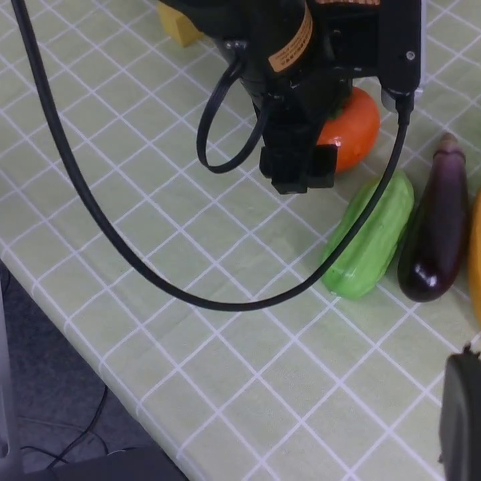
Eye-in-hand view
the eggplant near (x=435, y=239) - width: 4 centimetres.
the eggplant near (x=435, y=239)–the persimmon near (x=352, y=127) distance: 11 centimetres.
